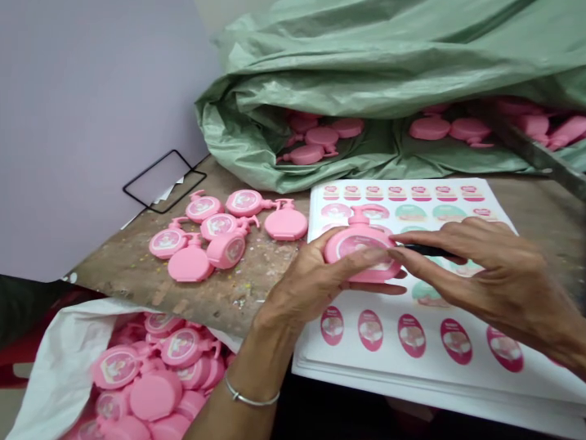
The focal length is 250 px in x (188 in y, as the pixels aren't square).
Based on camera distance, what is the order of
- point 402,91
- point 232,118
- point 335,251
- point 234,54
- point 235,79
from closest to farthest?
1. point 335,251
2. point 402,91
3. point 235,79
4. point 232,118
5. point 234,54

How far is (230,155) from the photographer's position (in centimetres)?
42.5

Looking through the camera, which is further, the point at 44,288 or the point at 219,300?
the point at 44,288

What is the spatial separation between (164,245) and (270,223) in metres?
0.182

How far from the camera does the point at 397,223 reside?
0.384m

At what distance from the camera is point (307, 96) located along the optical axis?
364mm

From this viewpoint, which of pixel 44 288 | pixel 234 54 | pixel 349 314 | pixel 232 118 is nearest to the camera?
pixel 349 314

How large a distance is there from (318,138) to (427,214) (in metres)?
0.280

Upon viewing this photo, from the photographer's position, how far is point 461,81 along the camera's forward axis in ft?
1.088

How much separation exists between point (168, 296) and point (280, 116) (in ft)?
1.546

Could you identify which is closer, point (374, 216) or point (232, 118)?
point (374, 216)

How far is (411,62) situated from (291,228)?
0.339m

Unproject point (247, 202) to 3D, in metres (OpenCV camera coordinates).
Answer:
(-0.080, -0.040, 0.431)

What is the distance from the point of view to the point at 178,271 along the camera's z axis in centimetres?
37.0

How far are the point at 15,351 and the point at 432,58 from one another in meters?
1.158

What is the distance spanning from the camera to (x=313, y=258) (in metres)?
0.251

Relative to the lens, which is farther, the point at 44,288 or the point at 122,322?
the point at 44,288

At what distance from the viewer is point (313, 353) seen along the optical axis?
0.984 ft

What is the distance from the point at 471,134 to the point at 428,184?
0.178m

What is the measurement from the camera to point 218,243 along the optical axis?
1.151 feet

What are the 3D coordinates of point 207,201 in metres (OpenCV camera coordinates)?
(-0.157, -0.045, 0.446)

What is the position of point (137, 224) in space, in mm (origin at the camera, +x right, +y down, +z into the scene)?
(-308, 12, 475)

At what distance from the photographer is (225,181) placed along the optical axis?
50.9 centimetres
